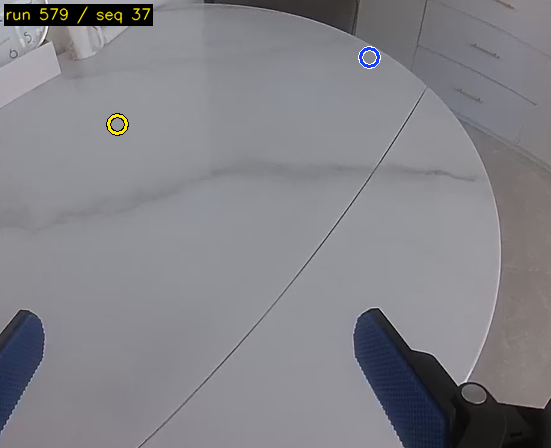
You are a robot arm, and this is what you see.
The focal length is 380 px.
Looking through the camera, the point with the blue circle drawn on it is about 32.5 inches away.
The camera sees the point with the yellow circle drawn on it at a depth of 23.1 inches.
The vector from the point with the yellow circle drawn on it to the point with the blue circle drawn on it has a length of 23.5 inches.
